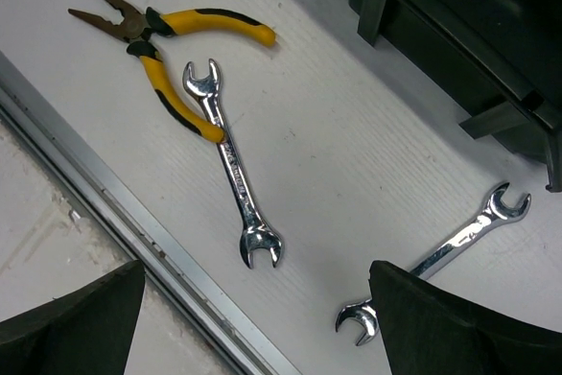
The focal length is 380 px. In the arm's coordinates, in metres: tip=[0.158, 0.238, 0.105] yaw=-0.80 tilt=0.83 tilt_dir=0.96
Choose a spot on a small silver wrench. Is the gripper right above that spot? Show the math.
Small silver wrench: pixel (258, 235)
Going straight down, the gripper lands at: (290, 239)
Error right in the picture ~ -0.022 m
Error up in the picture ~ 0.003 m
Picture right, in the arm's axes = (cos(yaw), sin(yaw)) = (cos(-0.80), sin(-0.80)) = (0.697, -0.717)
Picture up, in the arm's axes = (-sin(yaw), cos(yaw)) = (0.717, 0.697)
Move = error right * picture right + error up * picture up = -0.022 * (0.697, -0.717) + 0.003 * (0.717, 0.697) = (-0.013, 0.018) m
Target = tip + move = (0.158, 0.238) + (-0.013, 0.018) = (0.145, 0.256) m
Distance to move = sqrt((-0.013)**2 + 0.018**2) = 0.022 m
Lined up (within 0.02 m)? 0.022 >= 0.02, so no
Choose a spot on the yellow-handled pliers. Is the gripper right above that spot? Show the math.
Yellow-handled pliers: pixel (136, 27)
Going straight down, the gripper lands at: (290, 239)
Error right in the picture ~ -0.108 m
Error up in the picture ~ 0.153 m
Picture right, in the arm's axes = (cos(yaw), sin(yaw)) = (cos(-0.80), sin(-0.80)) = (0.697, -0.717)
Picture up, in the arm's axes = (-sin(yaw), cos(yaw)) = (0.717, 0.697)
Move = error right * picture right + error up * picture up = -0.108 * (0.697, -0.717) + 0.153 * (0.717, 0.697) = (0.034, 0.184) m
Target = tip + move = (0.158, 0.238) + (0.034, 0.184) = (0.192, 0.422) m
Distance to move = sqrt(0.034**2 + 0.184**2) = 0.187 m
Lined up (within 0.02 m)? 0.187 >= 0.02, so no
